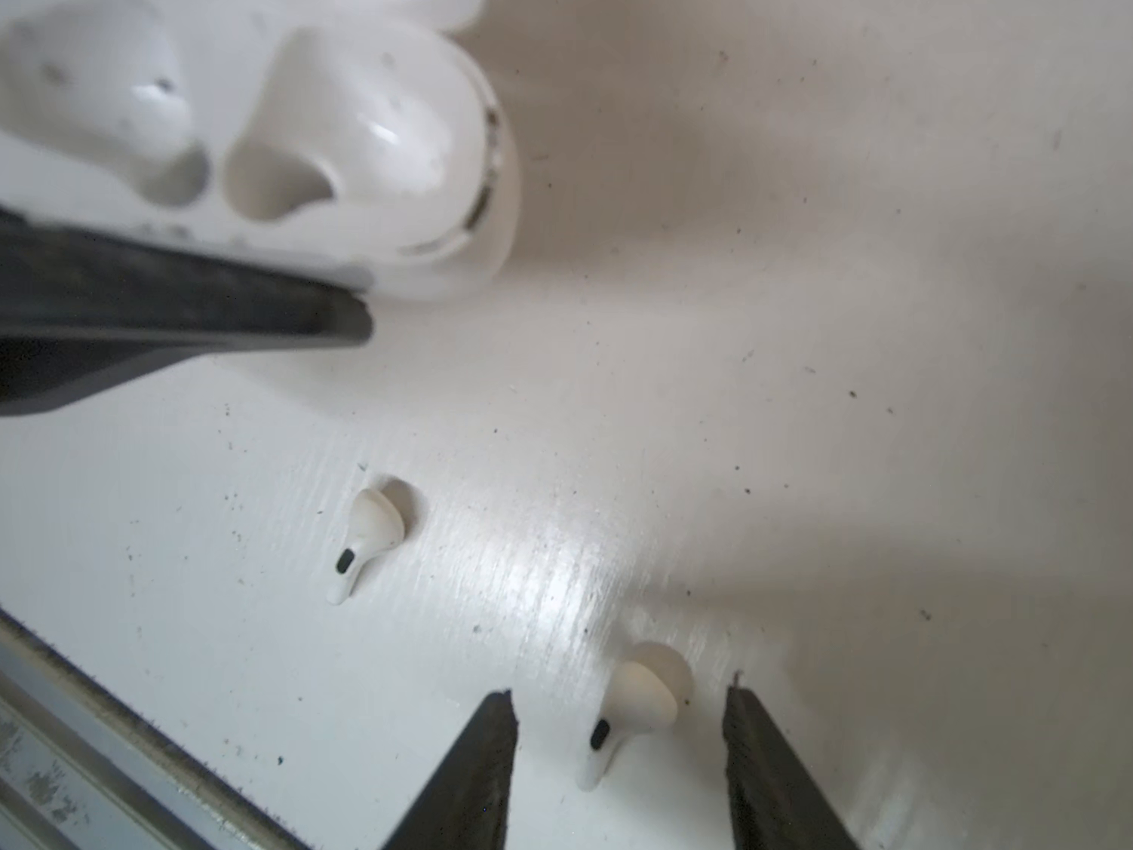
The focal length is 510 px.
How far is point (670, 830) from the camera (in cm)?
11.9
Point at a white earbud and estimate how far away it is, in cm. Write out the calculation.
Pixel: (648, 691)
Edge pixels: (592, 789), (671, 649)
Apparent size = √((671 − 592)² + (789 − 649)²) = 161 px
Real size ≈ 3.8 cm
Distance = focal length × real size / apparent size = 510 × 3.8 / 161 = 12.0 cm
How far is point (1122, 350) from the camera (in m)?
0.101
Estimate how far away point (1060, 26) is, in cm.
10.5
